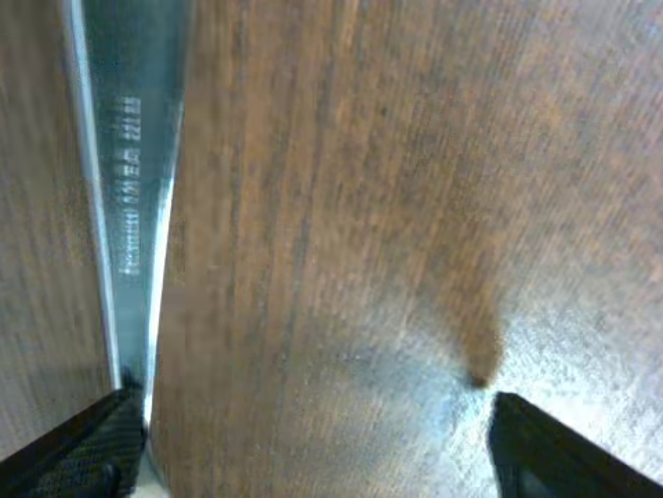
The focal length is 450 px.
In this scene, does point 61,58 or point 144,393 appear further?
point 144,393

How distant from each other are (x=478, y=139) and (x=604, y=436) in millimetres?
86

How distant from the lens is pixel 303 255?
0.082 metres

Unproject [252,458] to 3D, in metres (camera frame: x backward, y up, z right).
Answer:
(-0.117, -0.055, -0.021)

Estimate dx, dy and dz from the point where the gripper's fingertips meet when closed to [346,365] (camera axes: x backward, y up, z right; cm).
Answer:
(-0.3, 0.9, 0.7)

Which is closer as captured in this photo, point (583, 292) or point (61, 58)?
point (61, 58)

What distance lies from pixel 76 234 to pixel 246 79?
4.3 centimetres

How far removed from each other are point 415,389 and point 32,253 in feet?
0.275

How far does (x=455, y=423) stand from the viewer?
10.8 cm

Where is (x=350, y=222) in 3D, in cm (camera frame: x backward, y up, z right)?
(-7.8, 0.5, 0.3)

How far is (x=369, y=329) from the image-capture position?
3.62 inches

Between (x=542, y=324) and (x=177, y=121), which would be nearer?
(x=177, y=121)

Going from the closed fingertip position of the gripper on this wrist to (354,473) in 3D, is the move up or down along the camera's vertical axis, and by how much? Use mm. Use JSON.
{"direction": "down", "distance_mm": 26}

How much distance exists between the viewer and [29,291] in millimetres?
87

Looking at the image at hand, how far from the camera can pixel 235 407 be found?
0.106 metres

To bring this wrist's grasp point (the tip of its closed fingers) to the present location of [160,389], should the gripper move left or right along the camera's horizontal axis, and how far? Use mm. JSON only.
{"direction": "left", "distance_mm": 36}

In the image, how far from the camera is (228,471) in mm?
121

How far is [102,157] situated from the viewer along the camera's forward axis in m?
0.071

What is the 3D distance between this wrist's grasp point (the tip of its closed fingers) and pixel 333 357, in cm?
1.2

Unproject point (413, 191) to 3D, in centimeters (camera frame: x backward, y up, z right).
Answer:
(-7.5, 0.9, 1.4)

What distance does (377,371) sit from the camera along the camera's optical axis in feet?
0.324

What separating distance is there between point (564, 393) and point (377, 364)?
43 millimetres

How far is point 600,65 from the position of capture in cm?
6.4

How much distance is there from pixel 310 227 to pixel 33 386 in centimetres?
8.0

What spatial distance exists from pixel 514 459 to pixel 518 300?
0.029 m
